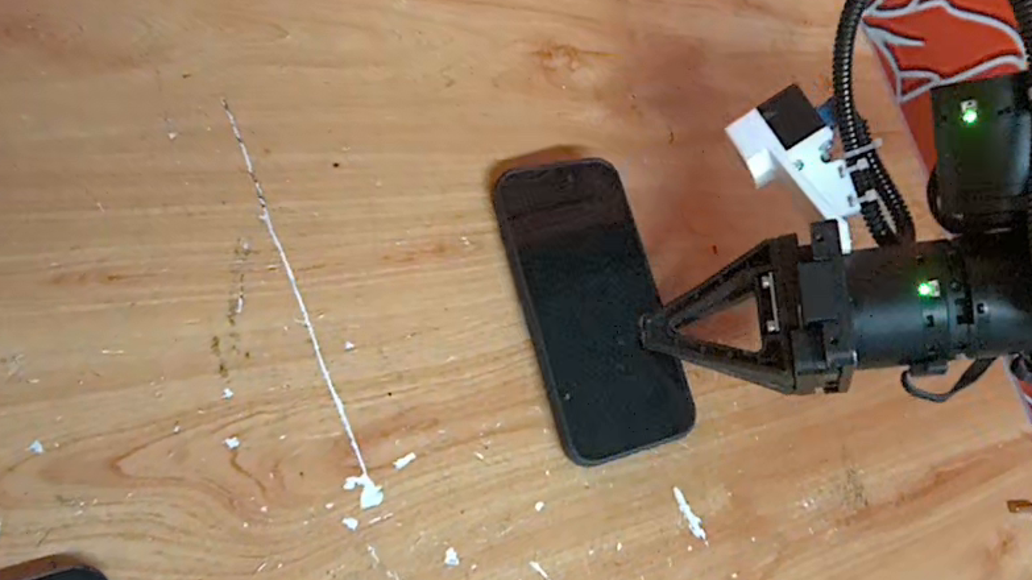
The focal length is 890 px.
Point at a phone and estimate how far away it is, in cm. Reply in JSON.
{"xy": [621, 398], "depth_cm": 45.6}
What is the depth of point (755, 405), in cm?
52.5
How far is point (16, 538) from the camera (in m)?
0.29
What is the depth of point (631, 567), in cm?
43.2
